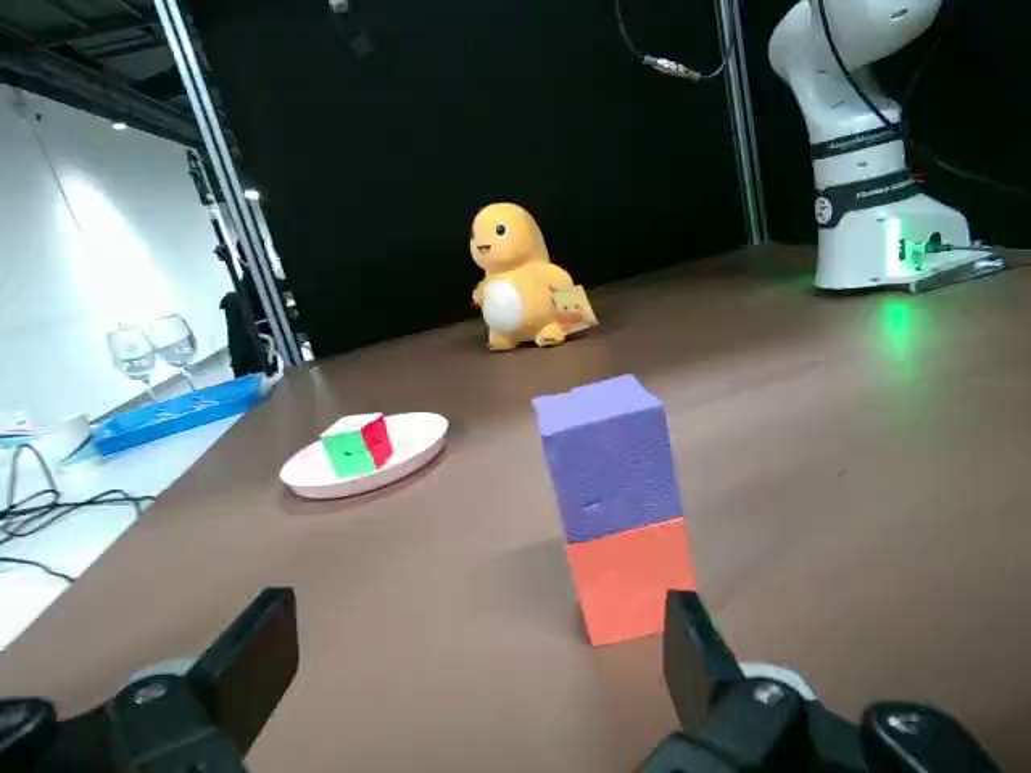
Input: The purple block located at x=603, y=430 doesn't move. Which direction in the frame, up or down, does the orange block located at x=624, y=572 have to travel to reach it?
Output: Up.
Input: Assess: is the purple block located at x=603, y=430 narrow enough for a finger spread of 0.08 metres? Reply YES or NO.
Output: YES.
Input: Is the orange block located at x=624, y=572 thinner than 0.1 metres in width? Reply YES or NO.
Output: YES.
